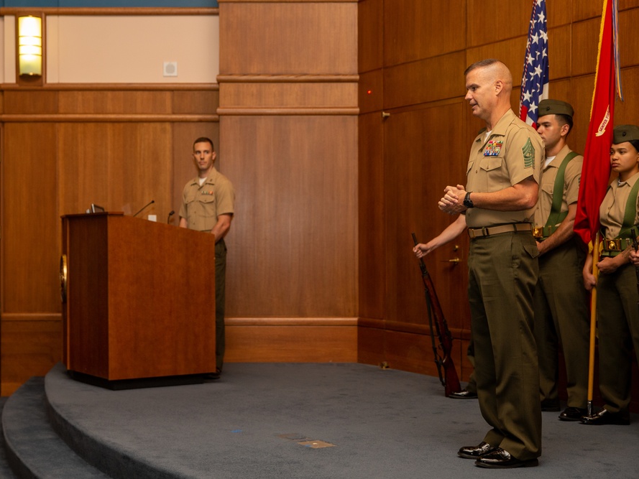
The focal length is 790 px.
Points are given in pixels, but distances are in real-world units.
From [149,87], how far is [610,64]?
12.8 ft

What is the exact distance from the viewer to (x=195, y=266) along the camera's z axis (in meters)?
4.90

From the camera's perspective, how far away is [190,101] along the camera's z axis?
6.43 meters

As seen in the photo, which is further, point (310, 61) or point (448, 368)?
point (310, 61)

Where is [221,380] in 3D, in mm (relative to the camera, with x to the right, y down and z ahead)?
(-628, 903, 5072)

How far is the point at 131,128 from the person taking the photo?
6437 millimetres

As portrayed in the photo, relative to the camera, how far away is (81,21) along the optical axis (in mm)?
6444

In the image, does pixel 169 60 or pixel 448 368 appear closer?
pixel 448 368

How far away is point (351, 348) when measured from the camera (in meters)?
6.06

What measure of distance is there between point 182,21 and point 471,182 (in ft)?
13.6

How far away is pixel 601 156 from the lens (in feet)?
11.8

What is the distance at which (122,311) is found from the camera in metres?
4.59

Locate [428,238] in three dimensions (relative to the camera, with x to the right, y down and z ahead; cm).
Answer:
(75, 0, 544)

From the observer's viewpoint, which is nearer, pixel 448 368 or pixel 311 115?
pixel 448 368

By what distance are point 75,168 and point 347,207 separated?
2.23 m

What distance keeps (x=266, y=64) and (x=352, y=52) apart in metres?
0.67

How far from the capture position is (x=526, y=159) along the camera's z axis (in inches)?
112

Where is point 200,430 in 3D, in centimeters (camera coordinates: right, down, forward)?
(-53, 86, 356)

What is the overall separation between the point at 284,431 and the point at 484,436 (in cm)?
88

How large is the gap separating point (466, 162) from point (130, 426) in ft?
8.95

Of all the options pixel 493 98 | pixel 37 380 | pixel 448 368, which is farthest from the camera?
pixel 37 380

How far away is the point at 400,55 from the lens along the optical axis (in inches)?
225

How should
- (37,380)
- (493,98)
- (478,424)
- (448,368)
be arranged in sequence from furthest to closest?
(37,380) > (448,368) > (478,424) > (493,98)
